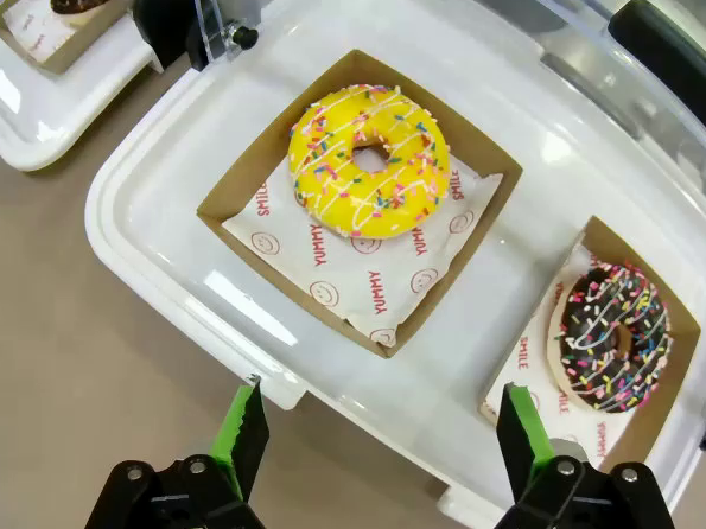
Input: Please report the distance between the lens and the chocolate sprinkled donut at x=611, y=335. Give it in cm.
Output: 21.9 cm, roughly.
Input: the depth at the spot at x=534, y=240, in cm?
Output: 26.5 cm, roughly.
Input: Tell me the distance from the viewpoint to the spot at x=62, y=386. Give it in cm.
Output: 22.5 cm or so.
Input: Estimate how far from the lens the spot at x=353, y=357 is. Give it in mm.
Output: I'd say 237 mm.
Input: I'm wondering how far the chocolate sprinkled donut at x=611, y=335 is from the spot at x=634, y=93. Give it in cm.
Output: ~18.4 cm
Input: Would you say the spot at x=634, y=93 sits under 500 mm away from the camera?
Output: Yes.
